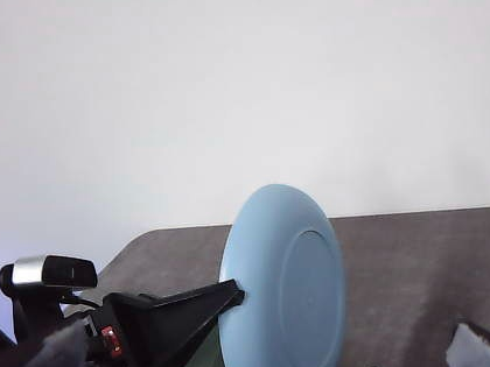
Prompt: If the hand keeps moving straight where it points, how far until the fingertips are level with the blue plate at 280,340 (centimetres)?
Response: Close to 20.9 cm.

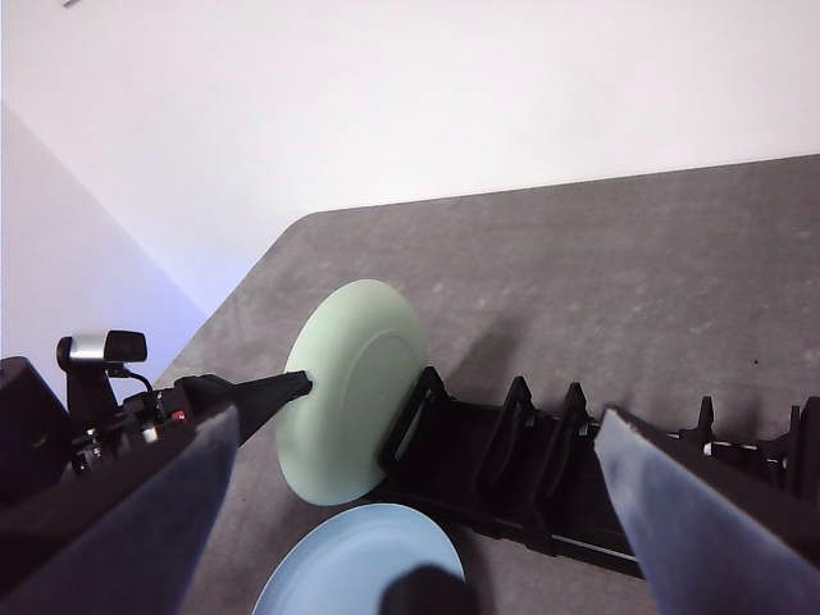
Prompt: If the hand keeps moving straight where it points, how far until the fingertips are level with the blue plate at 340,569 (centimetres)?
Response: Close to 28.3 cm.

